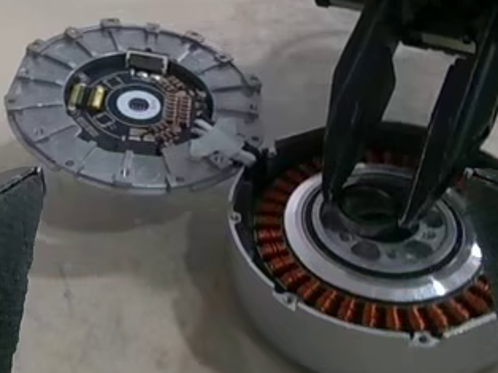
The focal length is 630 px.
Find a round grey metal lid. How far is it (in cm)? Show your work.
Position in the image: (132, 108)
Endpoints: (13, 83), (259, 130)
Span in the image = sqrt((259 - 13)**2 + (130 - 83)**2) = 250 px
Actual span ~ 8.2 cm
Distance from the camera = focal length * actual span / span in the image = 630 * 8.2 / 250 = 20.7 cm
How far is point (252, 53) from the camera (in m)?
0.315
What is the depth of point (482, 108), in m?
0.178
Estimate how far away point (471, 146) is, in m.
0.181
